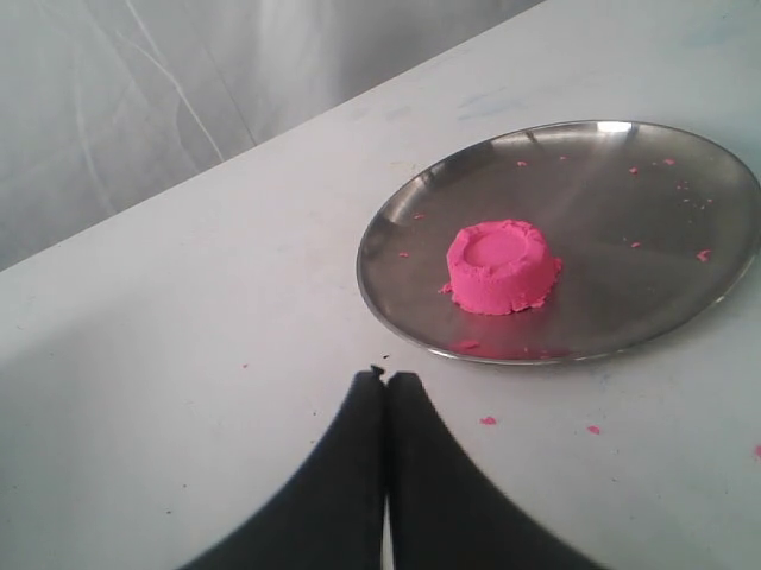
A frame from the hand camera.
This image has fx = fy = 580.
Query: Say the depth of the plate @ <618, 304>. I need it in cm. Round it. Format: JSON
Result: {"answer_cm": 33}
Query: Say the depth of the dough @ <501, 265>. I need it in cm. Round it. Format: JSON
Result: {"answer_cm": 35}
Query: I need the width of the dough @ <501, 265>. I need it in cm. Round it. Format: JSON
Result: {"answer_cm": 7}
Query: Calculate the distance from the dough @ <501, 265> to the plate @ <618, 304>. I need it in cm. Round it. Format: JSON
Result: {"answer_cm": 7}
